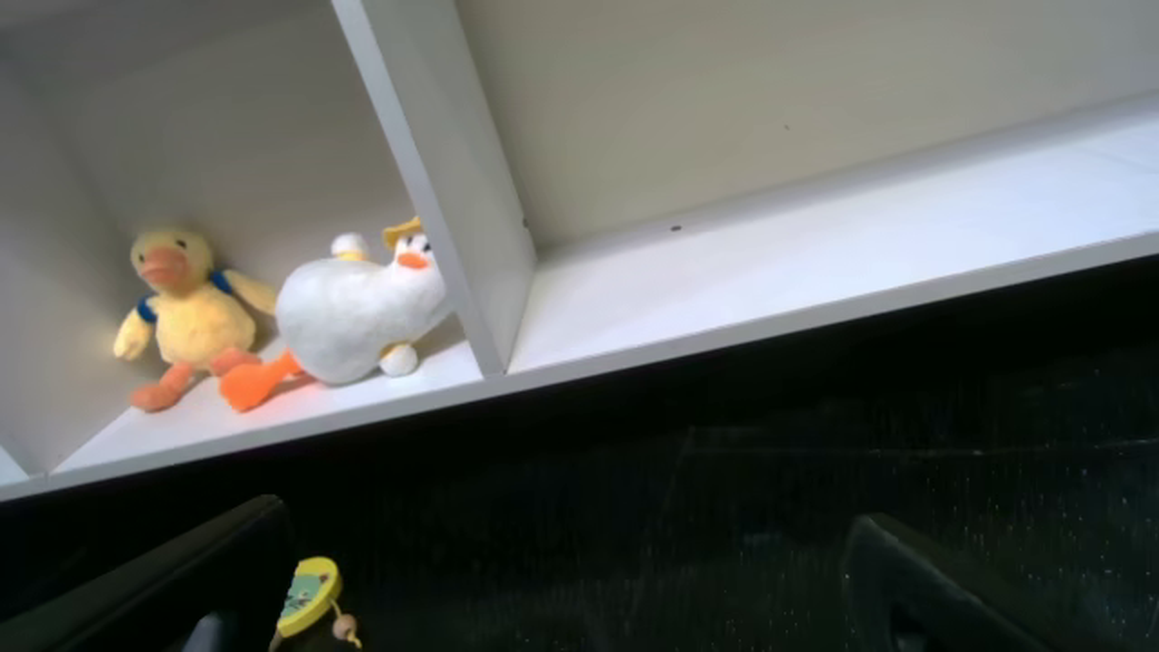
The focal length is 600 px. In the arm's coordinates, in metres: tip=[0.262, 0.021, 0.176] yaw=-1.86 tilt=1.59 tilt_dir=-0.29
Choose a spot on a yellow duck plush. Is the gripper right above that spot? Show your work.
Yellow duck plush: pixel (203, 323)
Spot straight below the gripper: below the image
Error right in the image ≈ -0.300 m
Error up in the image ≈ 0.302 m
Image right, in the arm's axes = (cos(yaw), sin(yaw)) = (cos(-1.86), sin(-1.86)) = (-0.285, -0.958)
Image up, in the arm's axes = (-sin(yaw), cos(yaw)) = (0.958, -0.285)
Move = error right * image right + error up * image up = -0.300 * (-0.285, -0.958) + 0.302 * (0.958, -0.285) = (0.375, 0.201) m
New position = tip + move = (0.262, 0.021) + (0.375, 0.201) = (0.637, 0.222) m
Length of the move = sqrt(0.375^2 + 0.201^2) = 0.425 m
Lined up (within 0.02 m)? 0.425 >= 0.02, so no
